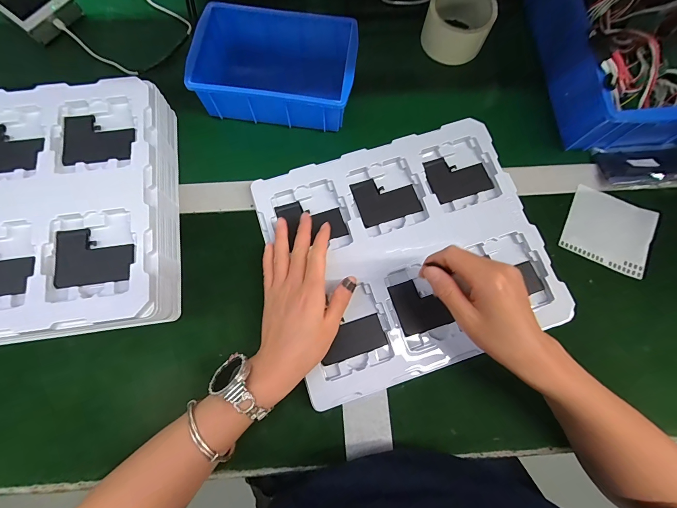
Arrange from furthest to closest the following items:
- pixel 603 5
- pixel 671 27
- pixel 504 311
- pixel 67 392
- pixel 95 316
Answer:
pixel 671 27
pixel 603 5
pixel 67 392
pixel 95 316
pixel 504 311

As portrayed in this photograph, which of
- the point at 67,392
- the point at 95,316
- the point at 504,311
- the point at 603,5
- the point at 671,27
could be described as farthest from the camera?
the point at 671,27

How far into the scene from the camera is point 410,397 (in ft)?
1.171

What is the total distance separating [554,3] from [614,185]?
268 millimetres

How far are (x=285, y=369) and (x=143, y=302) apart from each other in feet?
0.509

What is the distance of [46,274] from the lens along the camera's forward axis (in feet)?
1.063

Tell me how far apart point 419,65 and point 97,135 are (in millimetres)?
507

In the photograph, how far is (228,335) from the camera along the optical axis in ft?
1.215

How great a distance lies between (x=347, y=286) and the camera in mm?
337

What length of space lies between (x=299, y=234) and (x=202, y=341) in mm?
166

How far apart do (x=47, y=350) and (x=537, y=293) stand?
56.7 cm

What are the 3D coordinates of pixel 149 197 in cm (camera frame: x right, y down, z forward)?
(-20.6, -6.2, 34.8)

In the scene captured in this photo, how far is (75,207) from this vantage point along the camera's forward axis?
0.337m

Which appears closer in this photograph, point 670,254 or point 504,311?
point 504,311

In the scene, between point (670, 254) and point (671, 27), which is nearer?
point (670, 254)

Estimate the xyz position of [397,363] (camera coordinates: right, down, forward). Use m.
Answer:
(0.066, 0.122, 0.356)

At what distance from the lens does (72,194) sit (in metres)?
0.343

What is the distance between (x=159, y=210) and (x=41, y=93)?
198mm

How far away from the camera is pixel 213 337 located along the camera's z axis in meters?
0.369

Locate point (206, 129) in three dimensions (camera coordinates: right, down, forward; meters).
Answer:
(-0.186, -0.176, 0.451)

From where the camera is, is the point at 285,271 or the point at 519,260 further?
the point at 519,260

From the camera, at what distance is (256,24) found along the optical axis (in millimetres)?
438

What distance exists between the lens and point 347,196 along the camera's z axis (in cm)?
40.5
